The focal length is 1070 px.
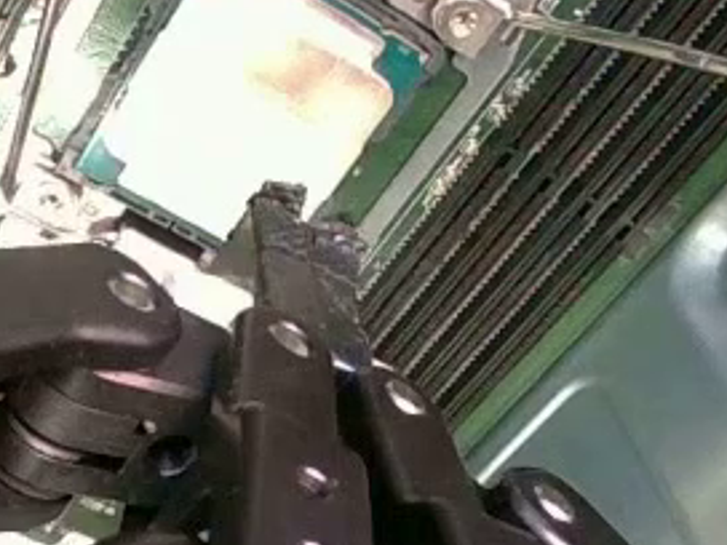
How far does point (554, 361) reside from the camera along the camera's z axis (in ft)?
0.79

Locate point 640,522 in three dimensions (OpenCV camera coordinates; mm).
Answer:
(50, 46, 201)

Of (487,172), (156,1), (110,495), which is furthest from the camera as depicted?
(487,172)

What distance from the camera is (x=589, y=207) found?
0.720 ft

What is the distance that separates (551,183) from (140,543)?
14.8 centimetres

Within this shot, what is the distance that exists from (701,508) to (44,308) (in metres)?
0.13

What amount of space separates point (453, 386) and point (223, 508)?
0.15m

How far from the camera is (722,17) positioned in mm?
205

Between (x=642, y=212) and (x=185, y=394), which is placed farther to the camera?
(x=642, y=212)

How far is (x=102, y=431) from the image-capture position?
107 mm

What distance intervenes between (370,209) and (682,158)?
0.06 metres

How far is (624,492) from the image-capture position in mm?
209

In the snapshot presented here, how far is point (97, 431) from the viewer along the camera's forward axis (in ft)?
0.35

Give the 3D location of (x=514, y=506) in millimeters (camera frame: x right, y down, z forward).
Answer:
(17, 26, 121)

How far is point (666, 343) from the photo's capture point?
0.22 m

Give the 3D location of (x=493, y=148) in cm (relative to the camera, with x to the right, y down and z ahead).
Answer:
(2.4, -2.4, 21.3)

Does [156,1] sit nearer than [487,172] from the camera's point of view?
Yes

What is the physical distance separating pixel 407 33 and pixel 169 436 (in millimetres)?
107

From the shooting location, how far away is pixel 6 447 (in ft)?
0.34

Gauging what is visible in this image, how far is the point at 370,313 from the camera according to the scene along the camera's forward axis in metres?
0.23

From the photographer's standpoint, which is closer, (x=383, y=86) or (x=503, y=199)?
(x=383, y=86)

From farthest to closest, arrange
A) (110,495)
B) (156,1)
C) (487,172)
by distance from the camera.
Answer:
(487,172) > (156,1) > (110,495)
